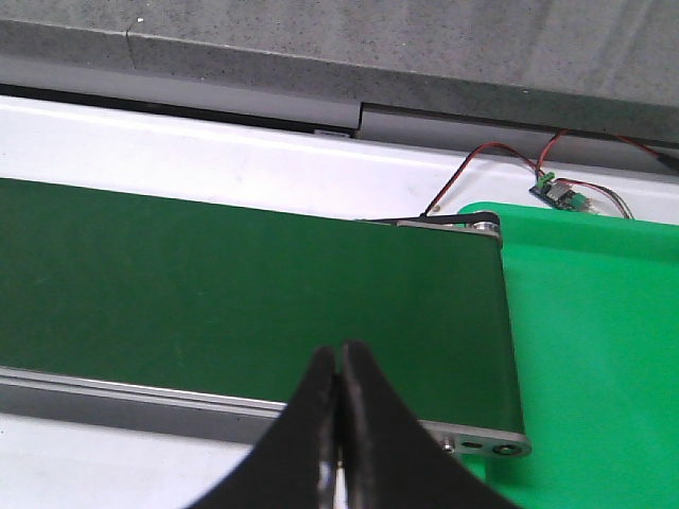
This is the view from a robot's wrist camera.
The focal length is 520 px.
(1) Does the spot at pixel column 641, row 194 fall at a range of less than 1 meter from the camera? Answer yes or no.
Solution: yes
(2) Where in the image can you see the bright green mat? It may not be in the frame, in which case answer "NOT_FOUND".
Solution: column 595, row 349
